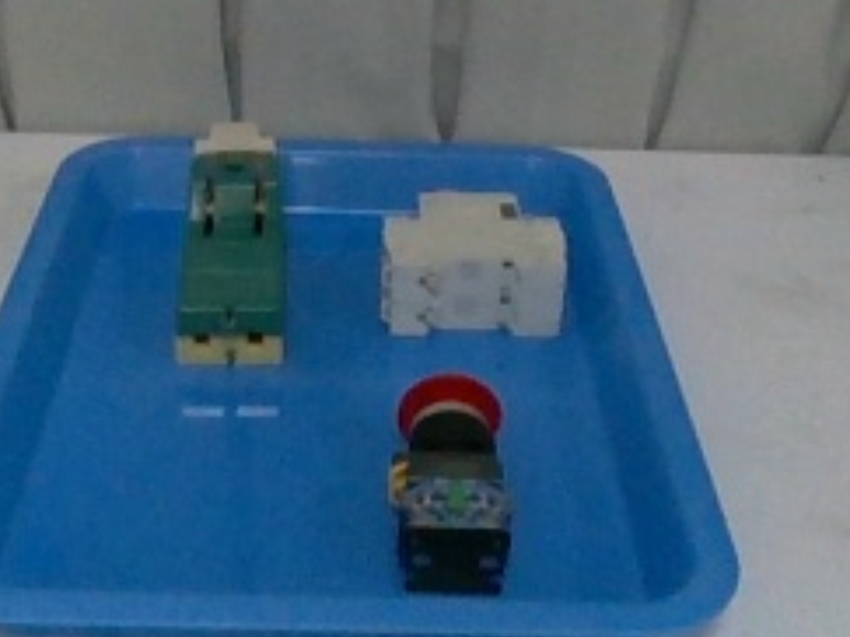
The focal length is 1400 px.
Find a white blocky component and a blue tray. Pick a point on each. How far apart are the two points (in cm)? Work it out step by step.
White blocky component: at (473, 264), depth: about 58.1 cm
Blue tray: at (124, 491), depth: about 50.8 cm
Gap across the image: about 15.8 cm
Depth gap = 58.1 - 50.8 = 7.3 cm
Total distance = sqrt(gap across the image^2 + depth gap^2) = sqrt(15.8^2 + 7.3^2) = 17.4 cm
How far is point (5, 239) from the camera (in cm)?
66.2
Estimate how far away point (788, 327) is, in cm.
60.9
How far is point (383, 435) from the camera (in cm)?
53.6
